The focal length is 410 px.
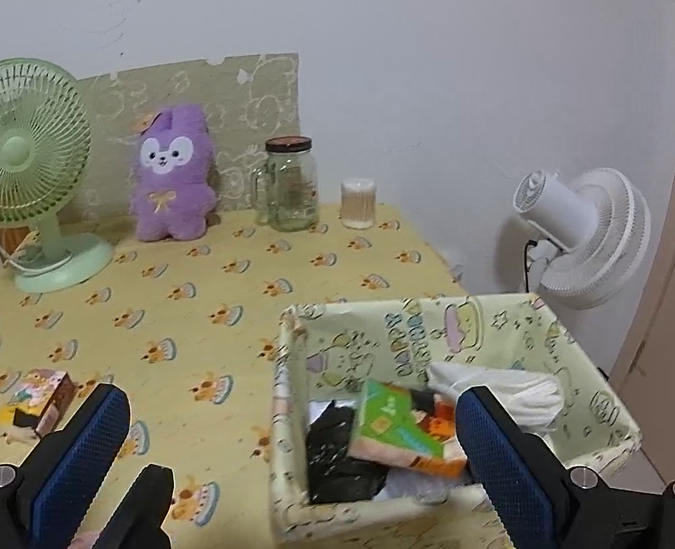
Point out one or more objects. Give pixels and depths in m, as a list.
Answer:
- white fan (588, 236): 0.664 m
- purple plush toy (170, 176): 0.580 m
- pale green fabric basket (292, 483): 0.160 m
- small cartoon-printed box (45, 396): 0.278 m

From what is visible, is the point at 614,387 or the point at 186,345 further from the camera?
the point at 614,387

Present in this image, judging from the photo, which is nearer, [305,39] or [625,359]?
[305,39]

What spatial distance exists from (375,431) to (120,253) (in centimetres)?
51.9

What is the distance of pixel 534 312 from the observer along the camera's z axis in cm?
28.6

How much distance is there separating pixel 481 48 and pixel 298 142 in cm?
42.2

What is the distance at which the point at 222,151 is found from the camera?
68.1cm

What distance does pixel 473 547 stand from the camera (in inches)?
7.31

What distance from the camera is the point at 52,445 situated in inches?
2.77

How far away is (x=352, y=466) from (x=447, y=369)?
98 mm

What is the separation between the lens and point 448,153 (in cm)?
76.1

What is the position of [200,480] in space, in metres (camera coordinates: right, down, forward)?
(-0.095, 0.148, 0.256)

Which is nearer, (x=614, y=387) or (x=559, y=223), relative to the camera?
(x=559, y=223)

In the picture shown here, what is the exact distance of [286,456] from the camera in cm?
17.2

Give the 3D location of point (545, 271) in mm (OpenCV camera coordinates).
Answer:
(414, -7, 742)

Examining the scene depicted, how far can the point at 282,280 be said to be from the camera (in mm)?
508

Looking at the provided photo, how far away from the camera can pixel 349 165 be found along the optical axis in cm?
73.8

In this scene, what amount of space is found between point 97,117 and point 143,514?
2.362ft
